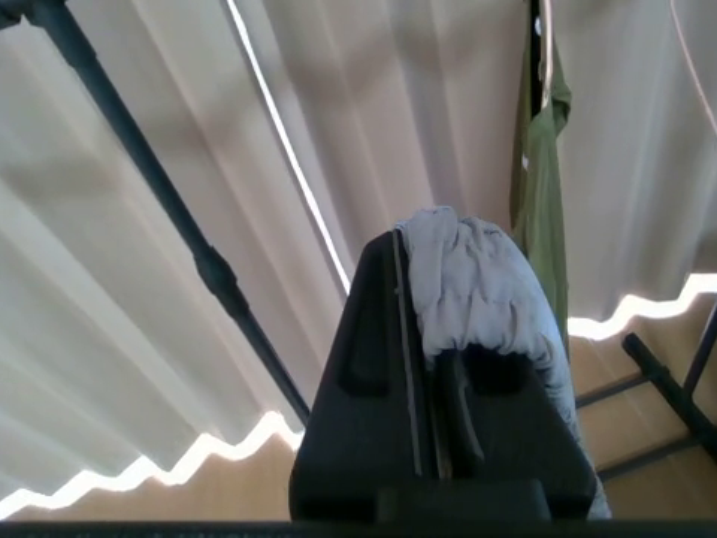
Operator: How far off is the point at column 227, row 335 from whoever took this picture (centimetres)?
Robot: 94.0 centimetres
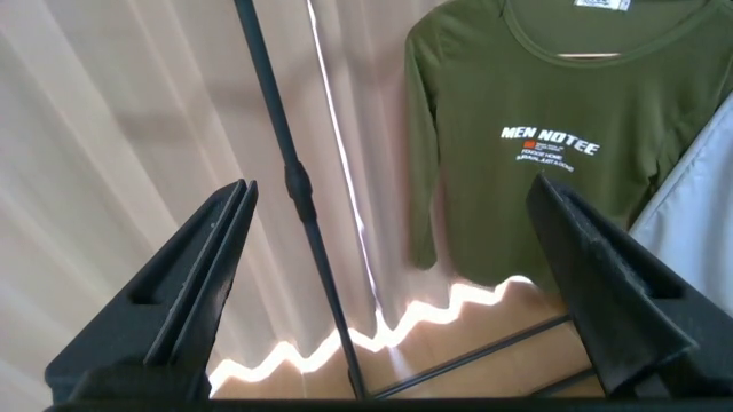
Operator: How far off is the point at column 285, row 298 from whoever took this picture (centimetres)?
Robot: 92.5 centimetres
